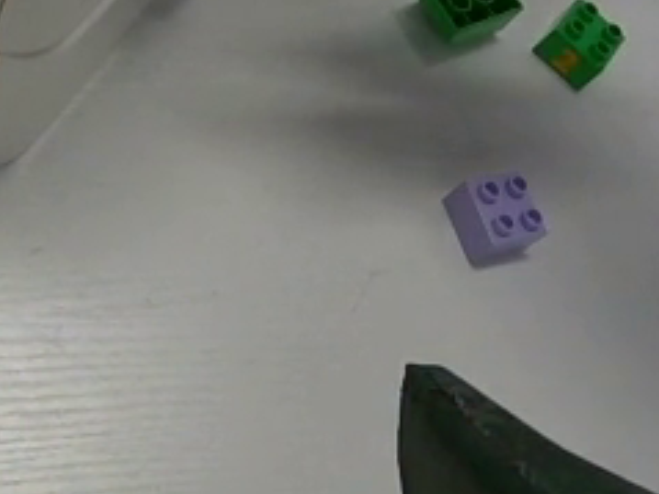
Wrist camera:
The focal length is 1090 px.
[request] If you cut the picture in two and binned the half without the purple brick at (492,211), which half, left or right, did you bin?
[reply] left
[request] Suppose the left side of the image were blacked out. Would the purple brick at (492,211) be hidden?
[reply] no
